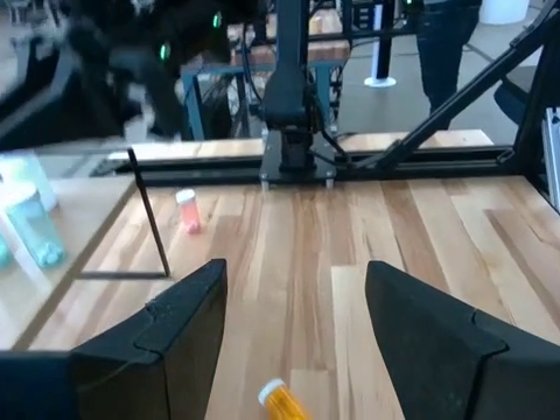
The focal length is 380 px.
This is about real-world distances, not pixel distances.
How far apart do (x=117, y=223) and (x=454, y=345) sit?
59.2cm

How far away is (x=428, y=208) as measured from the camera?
1.821ft

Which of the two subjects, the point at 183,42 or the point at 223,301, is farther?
the point at 183,42

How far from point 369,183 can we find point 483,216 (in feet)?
0.568

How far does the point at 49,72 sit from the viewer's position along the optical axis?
294 mm

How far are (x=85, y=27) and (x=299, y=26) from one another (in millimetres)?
334

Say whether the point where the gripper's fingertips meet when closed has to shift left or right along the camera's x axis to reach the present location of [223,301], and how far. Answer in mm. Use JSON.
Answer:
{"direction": "left", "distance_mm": 21}

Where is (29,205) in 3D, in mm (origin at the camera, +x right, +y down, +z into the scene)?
(-178, -3, 262)

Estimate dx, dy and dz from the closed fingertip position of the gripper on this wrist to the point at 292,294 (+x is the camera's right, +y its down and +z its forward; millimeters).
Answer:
(7, 78, 330)

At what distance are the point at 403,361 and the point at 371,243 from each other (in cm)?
42.6

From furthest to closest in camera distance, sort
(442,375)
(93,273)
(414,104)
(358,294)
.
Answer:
(414,104) → (93,273) → (358,294) → (442,375)

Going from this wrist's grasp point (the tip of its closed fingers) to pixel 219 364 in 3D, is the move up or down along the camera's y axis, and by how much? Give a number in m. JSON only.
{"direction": "down", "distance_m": 0.133}

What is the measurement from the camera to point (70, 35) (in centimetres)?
26.8

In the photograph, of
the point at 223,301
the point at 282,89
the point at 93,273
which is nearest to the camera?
the point at 223,301

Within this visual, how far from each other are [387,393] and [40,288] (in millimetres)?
296

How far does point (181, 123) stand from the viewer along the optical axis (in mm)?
256

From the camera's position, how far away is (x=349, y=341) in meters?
0.382

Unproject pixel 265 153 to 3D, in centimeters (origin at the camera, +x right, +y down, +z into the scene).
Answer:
(-2.7, -10.1, 68.1)

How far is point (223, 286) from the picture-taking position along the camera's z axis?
0.305 ft

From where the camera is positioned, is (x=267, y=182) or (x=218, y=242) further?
(x=267, y=182)

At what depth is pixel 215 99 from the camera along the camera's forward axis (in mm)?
1956

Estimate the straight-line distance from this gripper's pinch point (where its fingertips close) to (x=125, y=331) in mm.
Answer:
57

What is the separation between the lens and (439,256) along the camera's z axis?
1.552 ft

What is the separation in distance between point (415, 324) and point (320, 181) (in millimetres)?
547

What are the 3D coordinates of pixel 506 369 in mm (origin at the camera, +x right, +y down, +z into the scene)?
(33, 23, 56)

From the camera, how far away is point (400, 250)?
1.596 feet
